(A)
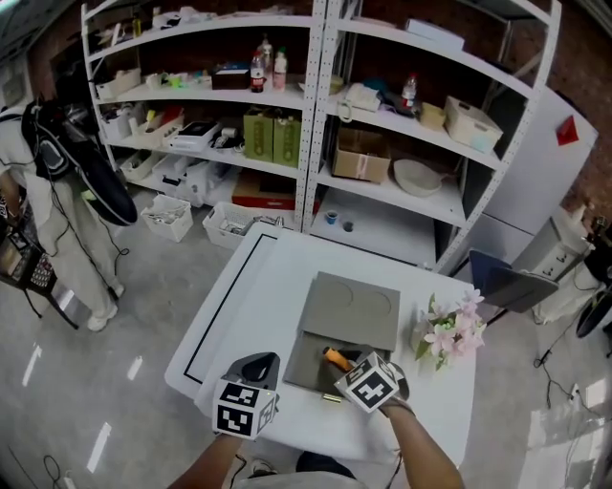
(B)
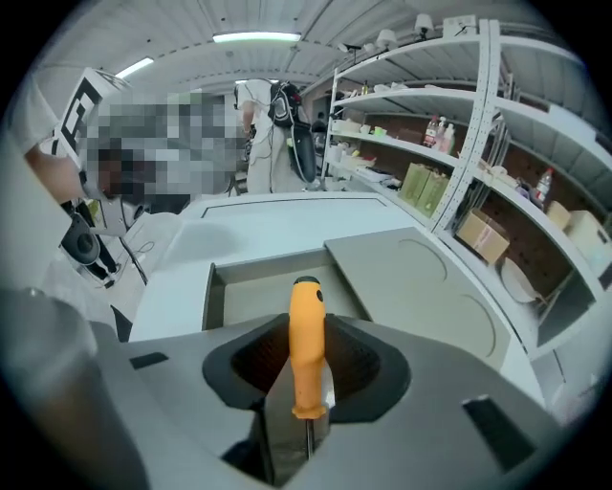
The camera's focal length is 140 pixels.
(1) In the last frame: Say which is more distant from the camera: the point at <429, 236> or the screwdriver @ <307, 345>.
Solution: The point at <429, 236>.
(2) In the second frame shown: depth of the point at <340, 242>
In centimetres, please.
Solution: About 17.5 cm.
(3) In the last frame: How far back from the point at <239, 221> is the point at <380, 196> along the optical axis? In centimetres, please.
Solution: About 17.9 cm.
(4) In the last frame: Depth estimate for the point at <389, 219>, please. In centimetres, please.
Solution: About 34.4 cm.
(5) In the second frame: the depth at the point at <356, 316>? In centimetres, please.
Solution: About 14.7 cm.
